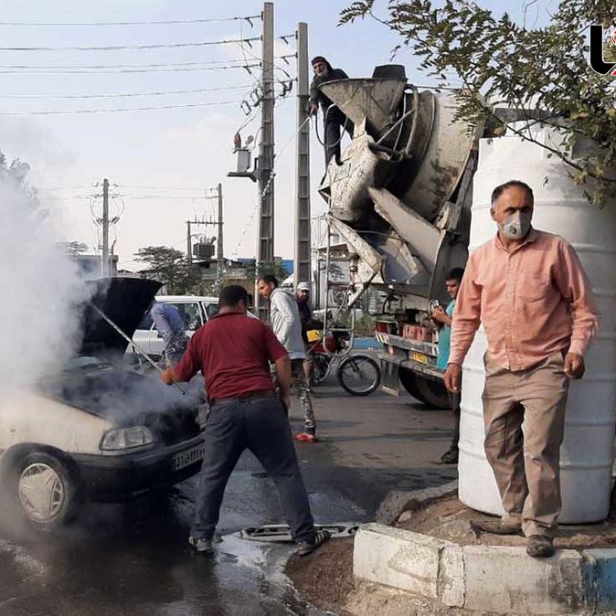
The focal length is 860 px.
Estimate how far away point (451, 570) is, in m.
4.348
